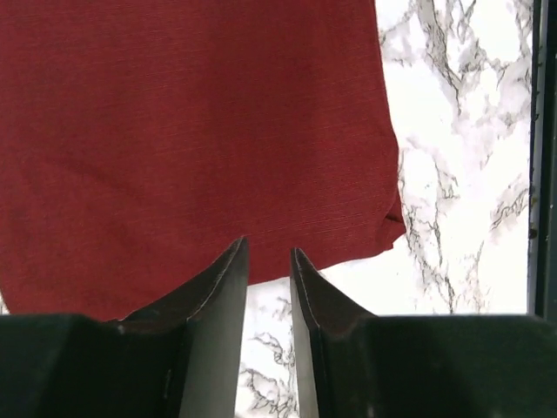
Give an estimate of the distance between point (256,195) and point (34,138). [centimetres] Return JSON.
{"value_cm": 14.0}

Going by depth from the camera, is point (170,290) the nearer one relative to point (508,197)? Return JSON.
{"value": true}

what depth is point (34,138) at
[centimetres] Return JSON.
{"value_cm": 20.5}

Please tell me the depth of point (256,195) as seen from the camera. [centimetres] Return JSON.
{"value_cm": 22.8}

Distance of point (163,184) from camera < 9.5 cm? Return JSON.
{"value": false}

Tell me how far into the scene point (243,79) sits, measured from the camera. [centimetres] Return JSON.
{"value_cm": 22.1}

